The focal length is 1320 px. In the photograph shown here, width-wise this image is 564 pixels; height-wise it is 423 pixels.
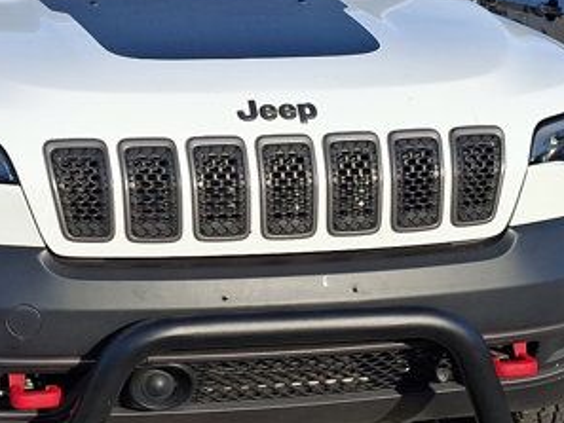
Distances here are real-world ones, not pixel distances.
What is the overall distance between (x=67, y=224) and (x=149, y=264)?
0.62ft

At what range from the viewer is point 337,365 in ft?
9.45

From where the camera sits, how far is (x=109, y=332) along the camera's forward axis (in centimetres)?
269

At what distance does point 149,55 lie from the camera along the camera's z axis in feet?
9.91

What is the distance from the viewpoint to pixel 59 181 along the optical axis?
275 centimetres

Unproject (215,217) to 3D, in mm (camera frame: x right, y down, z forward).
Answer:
(-141, 12, 2788)

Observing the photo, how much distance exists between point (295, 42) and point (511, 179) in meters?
0.62

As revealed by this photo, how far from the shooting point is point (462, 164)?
2.93 meters

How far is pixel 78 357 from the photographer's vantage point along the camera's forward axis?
106 inches

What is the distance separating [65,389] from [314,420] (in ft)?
1.80

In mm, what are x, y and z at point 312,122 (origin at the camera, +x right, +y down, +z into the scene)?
(65, -192, 2842)

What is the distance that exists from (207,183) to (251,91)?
237mm

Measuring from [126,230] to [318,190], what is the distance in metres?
0.42

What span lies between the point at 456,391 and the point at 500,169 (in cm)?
50

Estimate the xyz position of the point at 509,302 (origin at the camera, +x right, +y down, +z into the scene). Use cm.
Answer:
(49, 20, 288)

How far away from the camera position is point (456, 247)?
293cm

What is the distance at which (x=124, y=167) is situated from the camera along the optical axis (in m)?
2.75

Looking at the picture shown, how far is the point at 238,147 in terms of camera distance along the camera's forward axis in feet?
9.14
